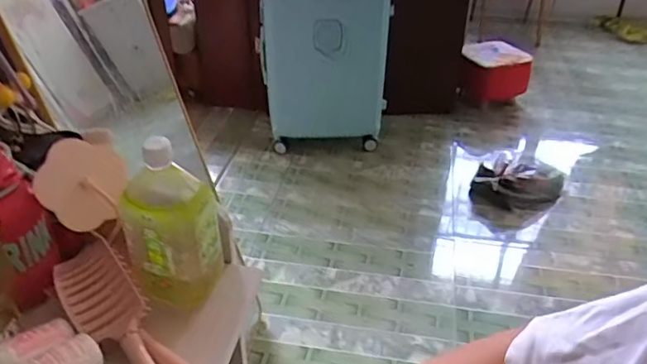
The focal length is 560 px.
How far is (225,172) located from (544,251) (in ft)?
3.648

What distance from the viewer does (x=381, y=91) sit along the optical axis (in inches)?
83.20

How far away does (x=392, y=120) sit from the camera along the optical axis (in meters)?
2.499

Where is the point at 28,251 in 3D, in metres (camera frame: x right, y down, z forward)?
(-0.333, 0.078, 0.628)

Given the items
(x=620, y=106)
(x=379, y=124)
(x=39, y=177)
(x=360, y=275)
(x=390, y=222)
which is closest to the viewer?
(x=39, y=177)

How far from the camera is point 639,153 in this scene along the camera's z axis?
7.365 ft

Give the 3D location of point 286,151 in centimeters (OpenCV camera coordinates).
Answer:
(-14.7, -12.1, 222.4)

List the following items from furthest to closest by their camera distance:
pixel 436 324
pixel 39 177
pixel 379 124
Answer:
1. pixel 379 124
2. pixel 436 324
3. pixel 39 177

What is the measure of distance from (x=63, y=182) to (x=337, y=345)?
94.4cm

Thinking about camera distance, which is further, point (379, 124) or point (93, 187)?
point (379, 124)

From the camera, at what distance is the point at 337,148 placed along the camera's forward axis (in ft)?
7.297

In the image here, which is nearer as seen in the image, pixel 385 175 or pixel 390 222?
pixel 390 222

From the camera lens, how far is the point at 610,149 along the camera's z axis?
7.460ft

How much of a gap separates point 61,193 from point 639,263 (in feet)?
5.482

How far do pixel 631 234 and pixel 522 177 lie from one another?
404 millimetres

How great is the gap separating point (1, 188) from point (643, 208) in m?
2.026

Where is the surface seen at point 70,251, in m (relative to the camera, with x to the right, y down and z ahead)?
(-0.322, 0.089, 0.708)

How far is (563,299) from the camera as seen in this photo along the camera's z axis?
1551 millimetres

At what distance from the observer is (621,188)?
2.030m

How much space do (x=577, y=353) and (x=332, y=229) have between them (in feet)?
4.771

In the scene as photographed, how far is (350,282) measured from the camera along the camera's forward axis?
160.8 centimetres

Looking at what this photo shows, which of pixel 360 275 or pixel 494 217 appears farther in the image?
pixel 494 217

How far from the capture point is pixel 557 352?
333 mm
